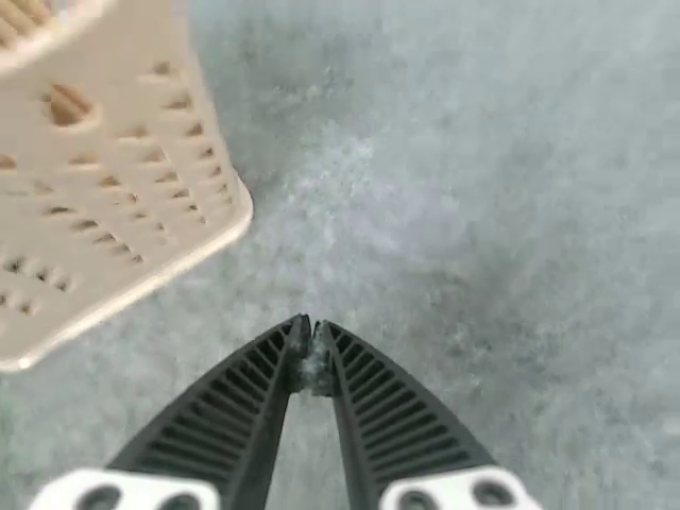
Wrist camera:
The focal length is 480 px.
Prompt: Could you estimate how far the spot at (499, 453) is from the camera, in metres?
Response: The camera sees the spot at (499, 453) at a depth of 0.228 metres.

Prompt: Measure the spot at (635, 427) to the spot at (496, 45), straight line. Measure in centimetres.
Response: As the crow flies, the spot at (635, 427) to the spot at (496, 45) is 22.1 centimetres.

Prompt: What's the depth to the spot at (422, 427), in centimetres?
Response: The spot at (422, 427) sits 9.3 centimetres from the camera.

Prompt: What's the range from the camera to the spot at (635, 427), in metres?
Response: The spot at (635, 427) sits 0.235 metres from the camera.

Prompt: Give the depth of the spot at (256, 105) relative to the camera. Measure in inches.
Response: Measured from the camera, the spot at (256, 105) is 10.5 inches away.

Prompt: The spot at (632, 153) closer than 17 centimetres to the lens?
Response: no

